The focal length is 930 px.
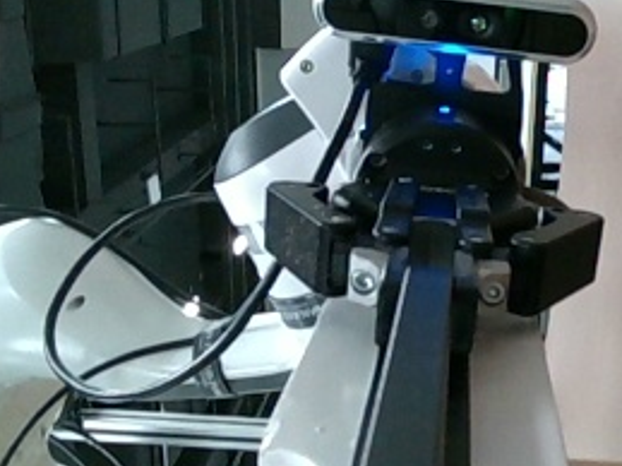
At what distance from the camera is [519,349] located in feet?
0.903

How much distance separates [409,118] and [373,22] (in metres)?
0.040

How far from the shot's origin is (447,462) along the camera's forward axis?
0.210 metres

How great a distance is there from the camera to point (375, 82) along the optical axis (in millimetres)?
391

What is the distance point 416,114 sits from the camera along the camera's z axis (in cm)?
37.1

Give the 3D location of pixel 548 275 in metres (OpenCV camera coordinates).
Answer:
(0.078, 0.014, 0.297)

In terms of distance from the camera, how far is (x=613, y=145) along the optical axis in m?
0.876

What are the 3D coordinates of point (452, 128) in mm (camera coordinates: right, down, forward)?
(55, -40, 354)

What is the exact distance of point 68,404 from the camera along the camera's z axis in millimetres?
745

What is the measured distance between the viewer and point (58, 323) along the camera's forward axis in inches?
24.61

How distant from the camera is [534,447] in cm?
22.5

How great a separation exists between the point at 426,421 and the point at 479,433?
0.056 meters

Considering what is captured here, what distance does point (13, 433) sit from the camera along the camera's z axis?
71.6 centimetres

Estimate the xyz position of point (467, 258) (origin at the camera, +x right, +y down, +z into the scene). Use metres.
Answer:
(0.046, 0.007, 0.271)

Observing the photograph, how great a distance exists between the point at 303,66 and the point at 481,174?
134mm

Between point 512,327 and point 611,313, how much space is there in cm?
60.7

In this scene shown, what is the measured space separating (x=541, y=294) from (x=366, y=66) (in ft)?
0.476

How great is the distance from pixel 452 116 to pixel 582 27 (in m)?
0.064
